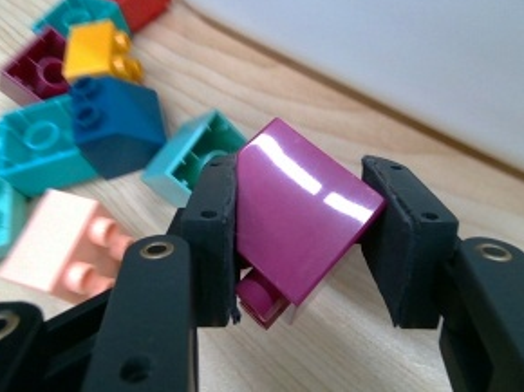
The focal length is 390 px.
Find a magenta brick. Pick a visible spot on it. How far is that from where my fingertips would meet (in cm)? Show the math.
Where the fingertips would meet: pixel (301, 197), depth ≈ 11.2 cm
Magenta brick: pixel (299, 221), depth ≈ 8.9 cm
Forward = object depth − fingertip depth = 8.9 − 11.2 = -2.3 cm
Right of the fingertips ≈ -0.2 cm
Down from the fingertips ≈ 0.4 cm
Distance = √(forward² + right² + down²) = √((-2.3)² + (-0.2)² + 0.4²) = 2.3 cm
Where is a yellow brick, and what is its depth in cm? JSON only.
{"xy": [94, 51], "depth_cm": 16.6}
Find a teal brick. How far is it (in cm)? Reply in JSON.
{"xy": [188, 161], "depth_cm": 14.3}
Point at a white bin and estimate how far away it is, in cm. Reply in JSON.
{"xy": [432, 51], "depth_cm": 12.7}
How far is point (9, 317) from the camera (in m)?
0.059
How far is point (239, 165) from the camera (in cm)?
9.7
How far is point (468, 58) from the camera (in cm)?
12.1
